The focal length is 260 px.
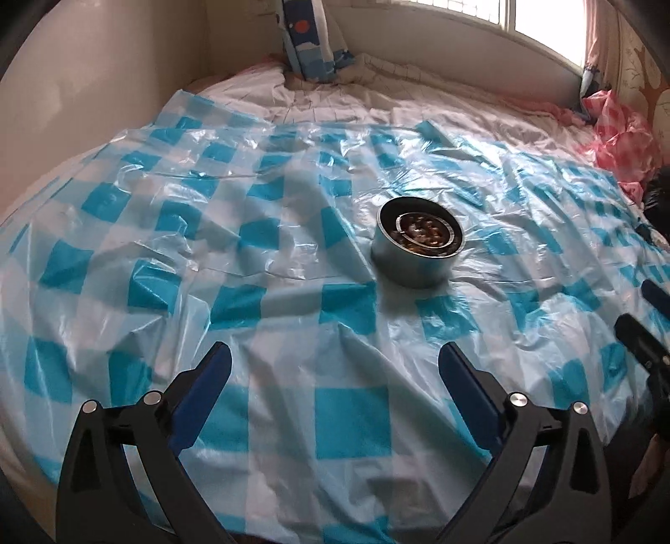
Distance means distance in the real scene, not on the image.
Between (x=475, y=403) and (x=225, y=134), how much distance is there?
0.560 meters

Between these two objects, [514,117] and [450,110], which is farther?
[514,117]

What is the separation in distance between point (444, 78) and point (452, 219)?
0.993m

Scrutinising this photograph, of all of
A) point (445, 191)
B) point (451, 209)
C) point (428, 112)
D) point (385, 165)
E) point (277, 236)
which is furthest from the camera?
point (428, 112)

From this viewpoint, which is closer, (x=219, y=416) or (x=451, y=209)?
(x=219, y=416)

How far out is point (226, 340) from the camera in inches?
8.15

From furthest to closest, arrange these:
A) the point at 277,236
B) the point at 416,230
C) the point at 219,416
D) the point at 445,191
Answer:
the point at 445,191
the point at 277,236
the point at 416,230
the point at 219,416

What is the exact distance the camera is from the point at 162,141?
0.336 m

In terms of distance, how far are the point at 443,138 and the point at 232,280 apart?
53.8 cm

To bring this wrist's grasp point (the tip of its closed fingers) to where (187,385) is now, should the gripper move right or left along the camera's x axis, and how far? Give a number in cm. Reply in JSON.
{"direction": "left", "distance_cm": 5.0}

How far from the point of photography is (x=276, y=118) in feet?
1.936

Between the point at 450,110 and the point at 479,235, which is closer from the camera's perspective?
the point at 479,235

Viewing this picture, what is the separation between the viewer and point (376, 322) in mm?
219

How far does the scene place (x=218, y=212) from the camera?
32.0 cm

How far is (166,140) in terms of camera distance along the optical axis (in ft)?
1.124

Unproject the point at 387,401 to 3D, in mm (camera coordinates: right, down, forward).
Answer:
(40, 95, 170)

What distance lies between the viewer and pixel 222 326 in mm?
221

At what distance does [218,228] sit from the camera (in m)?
0.290

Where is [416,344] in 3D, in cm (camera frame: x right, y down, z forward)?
(7.0, 6.1, 20.6)

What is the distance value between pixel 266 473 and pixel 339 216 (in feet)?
0.877

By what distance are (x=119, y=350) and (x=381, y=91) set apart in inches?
41.28

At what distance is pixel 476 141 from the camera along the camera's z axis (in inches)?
20.45

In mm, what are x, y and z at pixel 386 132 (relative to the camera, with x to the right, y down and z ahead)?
(124, -326, 531)

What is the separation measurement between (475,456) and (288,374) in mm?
158

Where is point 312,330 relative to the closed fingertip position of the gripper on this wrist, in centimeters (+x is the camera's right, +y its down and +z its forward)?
(-1.8, 1.5, 8.8)

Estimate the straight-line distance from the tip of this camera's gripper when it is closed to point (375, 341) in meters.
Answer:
0.086

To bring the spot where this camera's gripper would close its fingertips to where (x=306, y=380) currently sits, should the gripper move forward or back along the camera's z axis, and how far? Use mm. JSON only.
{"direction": "forward", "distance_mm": 48}
